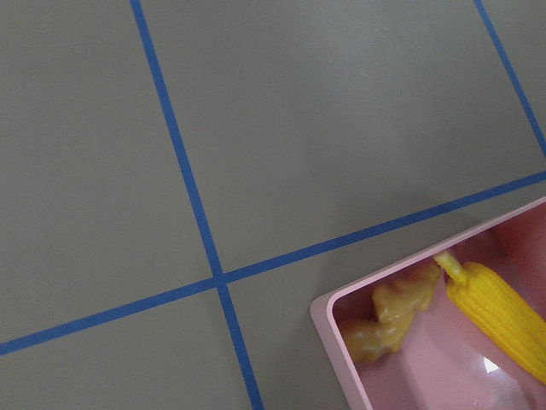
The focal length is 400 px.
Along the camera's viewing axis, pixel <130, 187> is 38.2 centimeters out.
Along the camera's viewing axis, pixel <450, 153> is 43.7 centimeters out.
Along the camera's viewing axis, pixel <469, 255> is 41.2 centimeters out.
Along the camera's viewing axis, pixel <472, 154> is 44.0 centimeters out.
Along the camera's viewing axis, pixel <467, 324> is 39.5 centimeters out.
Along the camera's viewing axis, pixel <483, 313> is 36.8 centimeters out.
